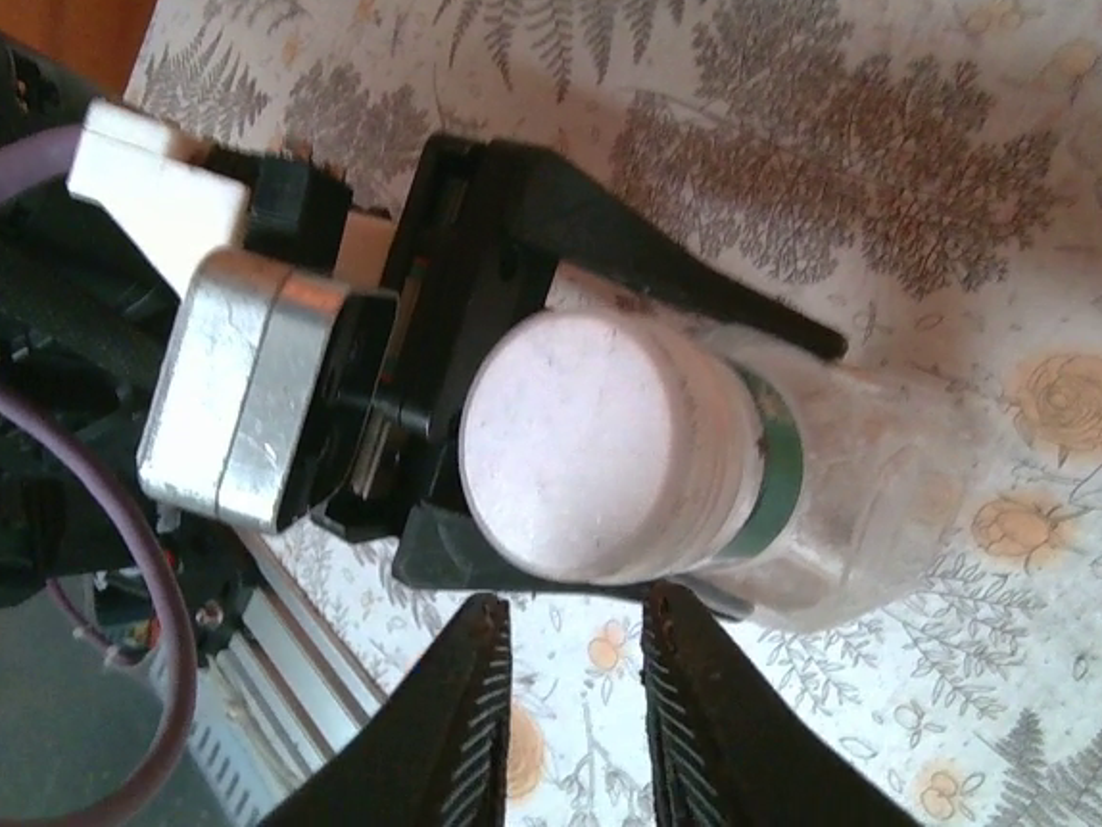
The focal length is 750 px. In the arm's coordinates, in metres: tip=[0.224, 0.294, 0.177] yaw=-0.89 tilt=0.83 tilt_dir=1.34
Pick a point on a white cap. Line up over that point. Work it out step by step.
White cap: at (590, 444)
Spot straight below the gripper: (727, 582)
Error right in the picture ≈ 0.001 m
Error up in the picture ≈ 0.024 m
Picture right, in the arm's axes = (cos(yaw), sin(yaw)) = (cos(-0.89), sin(-0.89)) = (0.629, -0.777)
Picture up, in the arm's axes = (-sin(yaw), cos(yaw)) = (0.777, 0.629)
Move = error right × picture right + error up × picture up = 0.001 × (0.629, -0.777) + 0.024 × (0.777, 0.629) = (0.019, 0.014) m
New position = tip + move = (0.224, 0.294) + (0.019, 0.014) = (0.243, 0.308) m
Distance to move = √(0.019² + 0.014²) = 0.024 m
Lined up already (within 0.02 m)? 0.024 ≥ 0.02, so no
